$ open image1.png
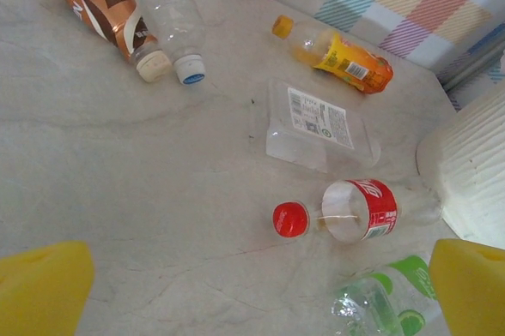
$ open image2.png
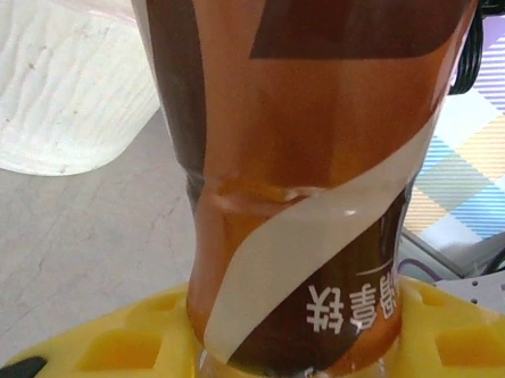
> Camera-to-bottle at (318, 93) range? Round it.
roughly 5 centimeters
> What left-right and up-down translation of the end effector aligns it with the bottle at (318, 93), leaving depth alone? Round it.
0 centimeters right and 5 centimeters up
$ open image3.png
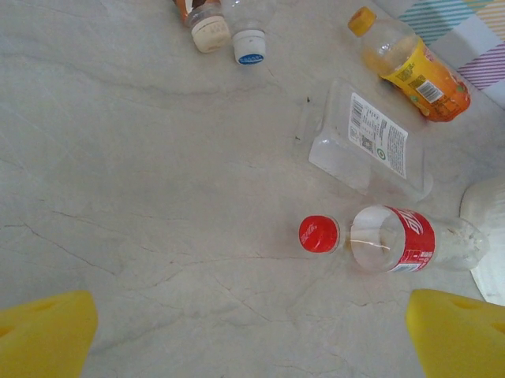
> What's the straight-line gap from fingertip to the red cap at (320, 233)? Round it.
roughly 16 centimeters
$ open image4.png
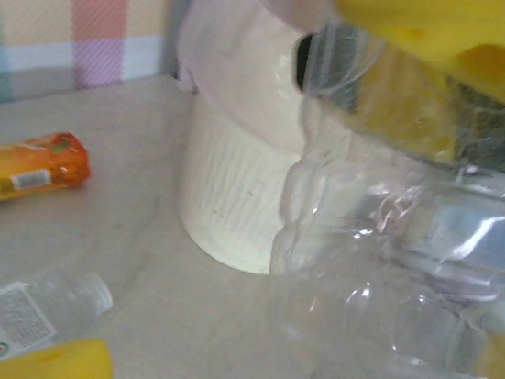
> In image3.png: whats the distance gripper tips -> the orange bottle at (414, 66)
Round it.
roughly 42 centimeters
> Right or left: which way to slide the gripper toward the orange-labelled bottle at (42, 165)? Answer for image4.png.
left
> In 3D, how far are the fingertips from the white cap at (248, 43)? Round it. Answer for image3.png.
roughly 26 centimeters
